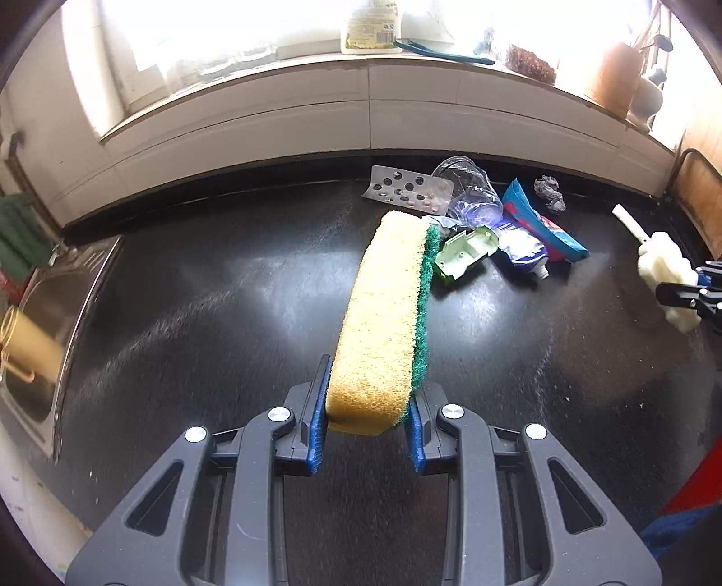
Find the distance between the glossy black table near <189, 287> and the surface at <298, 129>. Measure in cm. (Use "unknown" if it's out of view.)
24.5 centimeters
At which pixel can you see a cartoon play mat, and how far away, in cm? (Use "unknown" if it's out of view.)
unknown
